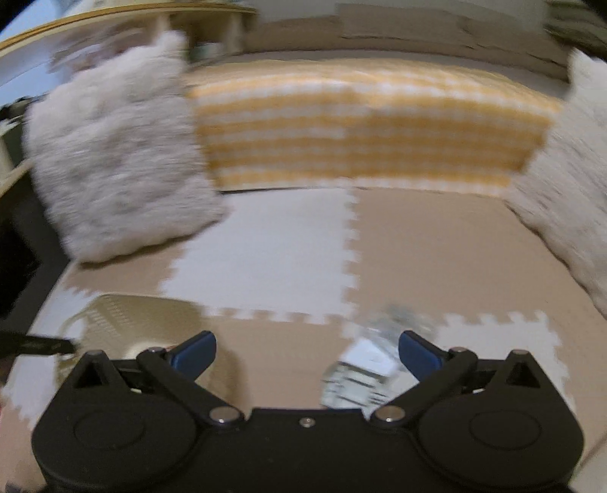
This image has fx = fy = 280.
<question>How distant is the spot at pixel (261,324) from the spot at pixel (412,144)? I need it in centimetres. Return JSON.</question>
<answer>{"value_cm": 37.1}</answer>
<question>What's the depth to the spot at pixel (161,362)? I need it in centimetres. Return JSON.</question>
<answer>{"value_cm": 7.6}</answer>
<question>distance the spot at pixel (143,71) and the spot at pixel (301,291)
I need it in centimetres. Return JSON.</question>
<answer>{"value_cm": 42.1}</answer>
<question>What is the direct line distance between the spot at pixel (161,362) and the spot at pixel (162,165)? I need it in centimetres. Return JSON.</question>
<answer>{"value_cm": 40.3}</answer>
